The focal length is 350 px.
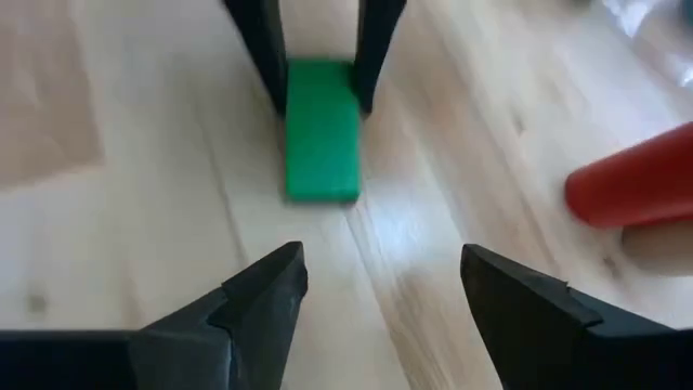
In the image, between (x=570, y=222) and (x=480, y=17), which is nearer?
(x=570, y=222)

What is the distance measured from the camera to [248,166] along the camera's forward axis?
155 mm

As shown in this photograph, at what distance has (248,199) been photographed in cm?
15.1

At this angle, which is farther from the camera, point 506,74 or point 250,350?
point 506,74

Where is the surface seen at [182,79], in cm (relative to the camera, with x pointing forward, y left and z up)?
(16.3, 8.0, 5.4)

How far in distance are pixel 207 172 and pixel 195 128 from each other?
2.2 cm

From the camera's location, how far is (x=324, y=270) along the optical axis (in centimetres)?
14.5

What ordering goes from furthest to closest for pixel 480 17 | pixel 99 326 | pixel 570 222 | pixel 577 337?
pixel 480 17 → pixel 570 222 → pixel 99 326 → pixel 577 337

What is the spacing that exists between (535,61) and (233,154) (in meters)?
0.157

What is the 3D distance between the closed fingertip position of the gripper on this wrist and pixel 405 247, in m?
0.042

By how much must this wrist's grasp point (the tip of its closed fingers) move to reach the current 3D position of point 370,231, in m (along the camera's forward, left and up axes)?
(0.041, 0.003, 0.003)

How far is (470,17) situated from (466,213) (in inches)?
4.17

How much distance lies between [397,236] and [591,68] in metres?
0.137

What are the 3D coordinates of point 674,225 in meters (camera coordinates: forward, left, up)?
(0.131, -0.121, -0.011)

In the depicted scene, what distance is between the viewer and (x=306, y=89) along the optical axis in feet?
0.481

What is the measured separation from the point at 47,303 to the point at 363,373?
4.92 inches

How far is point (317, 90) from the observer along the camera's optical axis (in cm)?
14.7

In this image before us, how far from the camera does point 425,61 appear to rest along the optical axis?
0.574 ft

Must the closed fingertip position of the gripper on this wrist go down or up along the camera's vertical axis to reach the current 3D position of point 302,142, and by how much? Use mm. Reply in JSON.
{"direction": "up", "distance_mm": 40}

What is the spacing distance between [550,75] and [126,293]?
21.8 centimetres

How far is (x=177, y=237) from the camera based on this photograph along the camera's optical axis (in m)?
0.144

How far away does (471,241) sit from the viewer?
15.2cm

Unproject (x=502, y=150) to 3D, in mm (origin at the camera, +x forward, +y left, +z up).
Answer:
(165, -70, 21)

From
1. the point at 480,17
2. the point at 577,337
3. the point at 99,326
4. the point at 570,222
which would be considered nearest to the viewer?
the point at 577,337

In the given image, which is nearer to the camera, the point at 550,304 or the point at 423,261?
the point at 550,304

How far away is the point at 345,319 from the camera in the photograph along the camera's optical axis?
141 mm

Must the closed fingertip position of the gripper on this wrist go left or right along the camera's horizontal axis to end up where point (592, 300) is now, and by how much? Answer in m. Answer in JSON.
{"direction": "right", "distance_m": 0.037}
